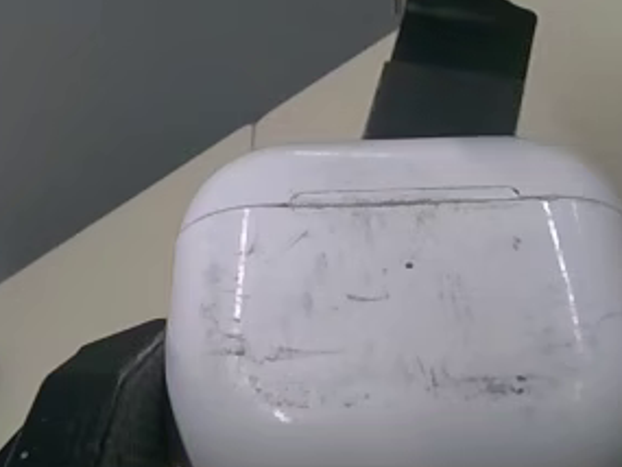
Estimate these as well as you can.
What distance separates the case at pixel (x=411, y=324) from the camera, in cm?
8.4 centimetres.
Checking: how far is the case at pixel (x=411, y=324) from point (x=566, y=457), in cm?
1.9 centimetres.
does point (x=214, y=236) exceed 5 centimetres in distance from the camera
Yes.
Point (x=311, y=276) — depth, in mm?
88 millimetres.
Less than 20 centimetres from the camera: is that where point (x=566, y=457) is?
Yes.
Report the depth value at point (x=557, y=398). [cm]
7.9 centimetres.
